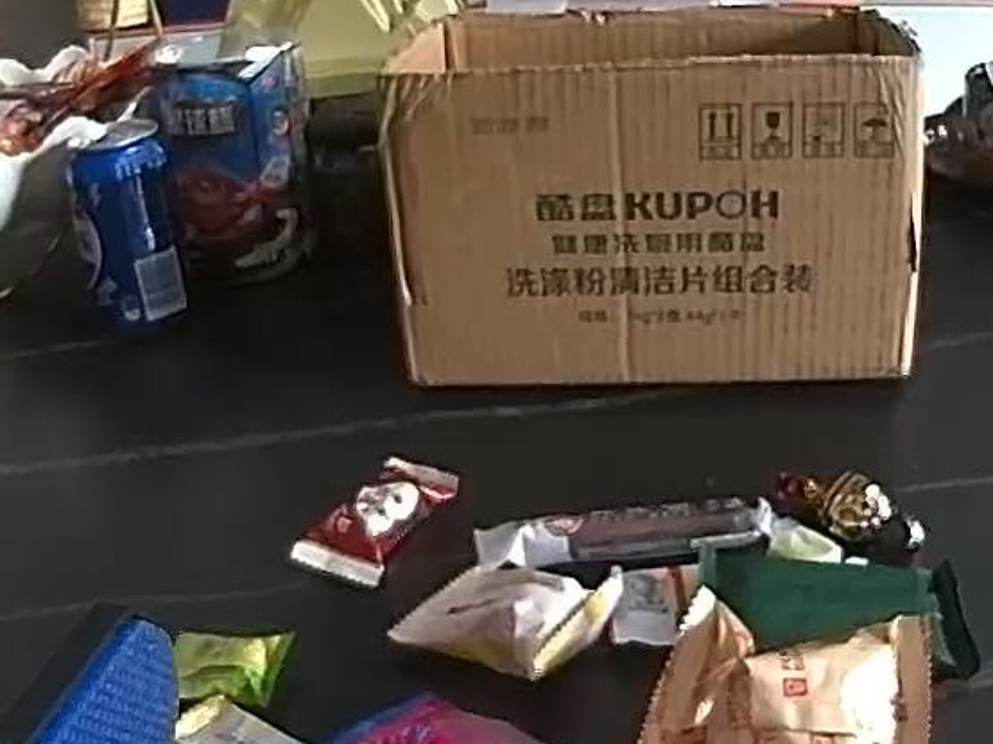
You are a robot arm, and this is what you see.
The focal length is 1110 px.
Question: I need the width of the open cardboard box located at column 655, row 205. Give it in millimeters. Don't guess: give "unknown" if it isn't shown.
Answer: 230 mm

Question: Find the blue can. Give the pixel, then the depth in millimeters. Don't guess: give "unknown" if it isn't shown.
Answer: column 129, row 232, 560 mm

Question: Where in the image can you see a blue tin? Don't guess: give "unknown" if it isn't shown.
Answer: column 242, row 160

Question: Check whether the camera can see a tan bag. True or false?
Answer: true

